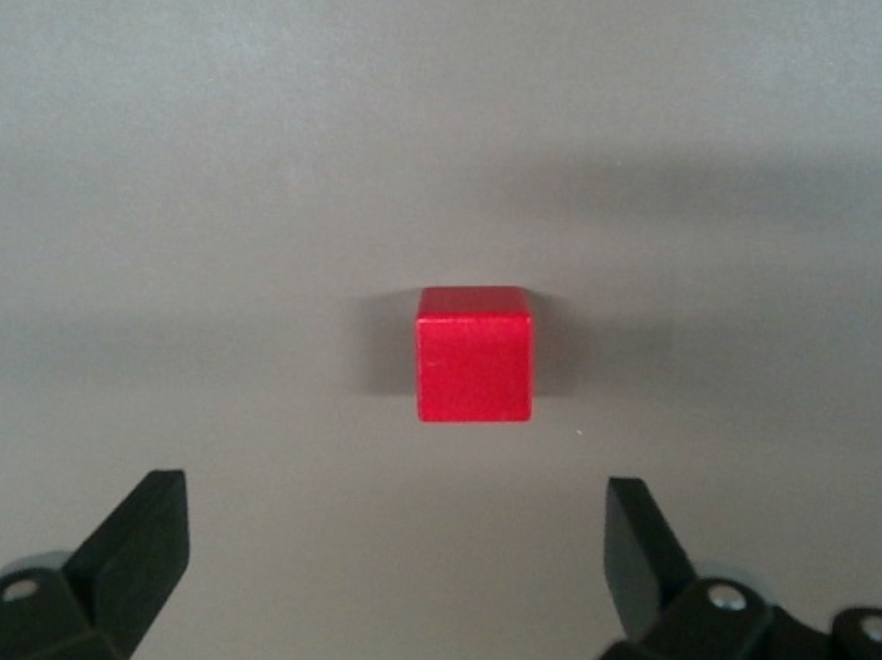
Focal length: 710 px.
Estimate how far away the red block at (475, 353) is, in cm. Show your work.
True size ≈ 4.9 cm
Opposite edges: (417, 353), (532, 353)
Apparent size = 532 − 417 = 115 px
Depth = focal length × true size / apparent size = 710 × 4.9 / 115 = 30.3 cm
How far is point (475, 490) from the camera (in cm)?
37.1
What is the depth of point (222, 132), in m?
0.341
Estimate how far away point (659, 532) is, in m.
0.125
